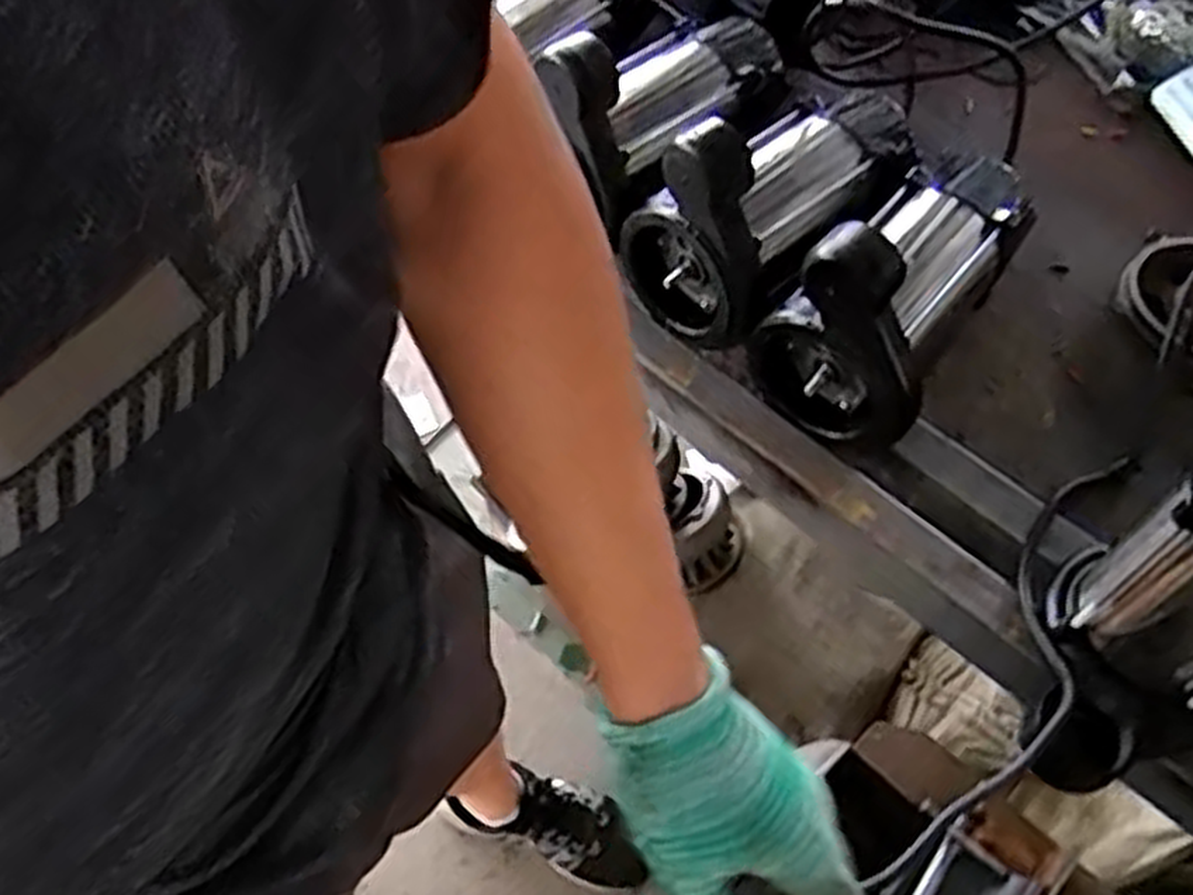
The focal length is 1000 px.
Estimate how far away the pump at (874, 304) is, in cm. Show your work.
Edge pixels: (987, 158), (803, 432)
Real size ≈ 22.8 cm
Size in the image = √((987 − 803)² + (432 − 158)²) = 330 px
Distance = focal length × real size / size in the image = 1000 × 22.8 / 330 = 69.1 cm
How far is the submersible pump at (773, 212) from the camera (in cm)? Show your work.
Edge pixels: (655, 321), (885, 96)
Real size ≈ 23.9 cm
Size in the image = √((885 − 655)² + (321 − 96)²) = 322 px
Distance = focal length × real size / size in the image = 1000 × 23.9 / 322 = 74.2 cm
